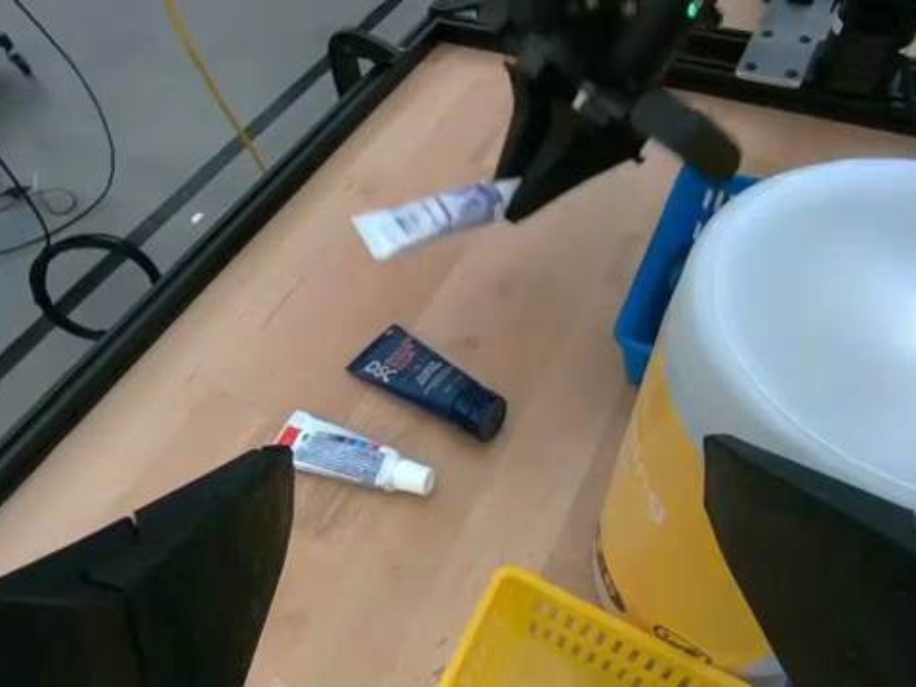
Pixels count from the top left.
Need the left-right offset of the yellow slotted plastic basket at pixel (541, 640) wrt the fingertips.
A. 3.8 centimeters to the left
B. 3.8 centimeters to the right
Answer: B
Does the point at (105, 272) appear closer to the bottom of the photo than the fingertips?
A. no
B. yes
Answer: A
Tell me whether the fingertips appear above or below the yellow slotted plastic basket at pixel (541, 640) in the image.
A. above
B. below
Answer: A
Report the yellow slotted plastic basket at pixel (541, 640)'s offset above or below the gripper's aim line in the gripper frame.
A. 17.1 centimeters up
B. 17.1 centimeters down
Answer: B
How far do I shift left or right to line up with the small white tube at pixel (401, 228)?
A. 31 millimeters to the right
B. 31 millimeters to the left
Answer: B
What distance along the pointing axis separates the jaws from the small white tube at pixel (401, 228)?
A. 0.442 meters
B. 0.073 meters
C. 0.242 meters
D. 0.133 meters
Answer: C
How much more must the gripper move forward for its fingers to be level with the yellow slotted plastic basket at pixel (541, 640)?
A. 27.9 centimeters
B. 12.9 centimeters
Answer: B
